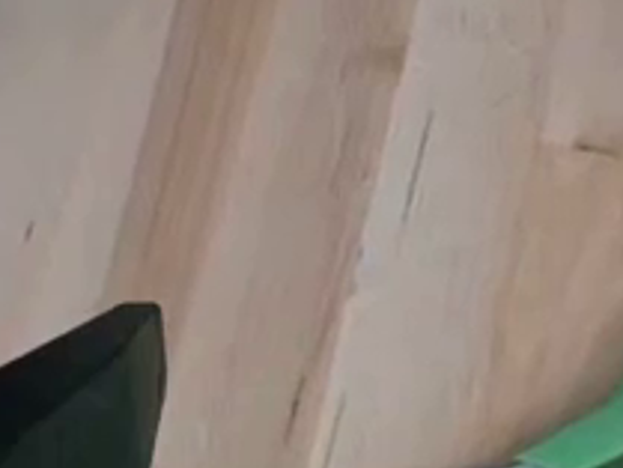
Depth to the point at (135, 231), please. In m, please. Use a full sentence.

The distance from the camera to the point at (135, 231) comes out to 0.293 m.

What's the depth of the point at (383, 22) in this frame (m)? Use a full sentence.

As far as I can tell, the point at (383, 22) is 0.301 m from the camera.

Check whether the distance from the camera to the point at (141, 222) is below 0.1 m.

no

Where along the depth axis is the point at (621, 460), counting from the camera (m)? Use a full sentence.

From the viewpoint of this photo, the point at (621, 460) is 0.257 m away.

